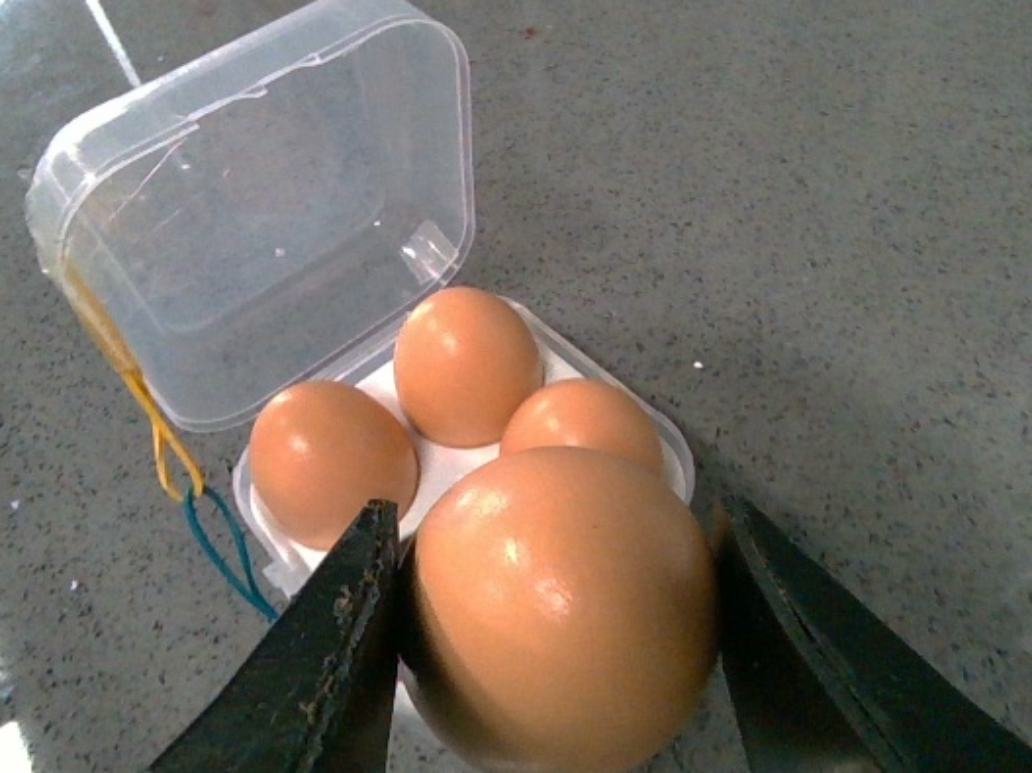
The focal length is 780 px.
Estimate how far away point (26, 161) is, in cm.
41.1
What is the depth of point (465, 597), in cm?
8.5
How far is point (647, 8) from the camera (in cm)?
42.9
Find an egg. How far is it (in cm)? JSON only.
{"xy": [561, 574], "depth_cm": 8.2}
